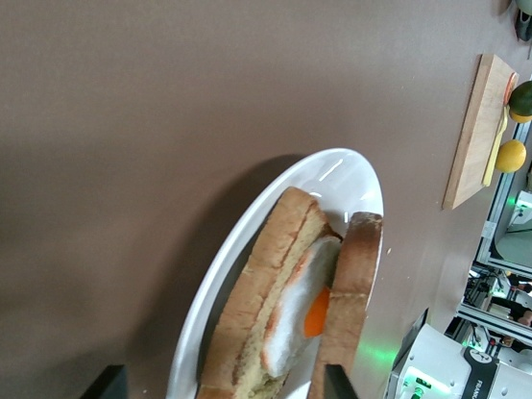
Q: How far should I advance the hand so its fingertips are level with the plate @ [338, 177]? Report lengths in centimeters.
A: About 7.0 cm.
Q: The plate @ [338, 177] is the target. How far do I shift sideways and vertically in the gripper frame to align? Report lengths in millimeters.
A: Right 64 mm; up 91 mm.
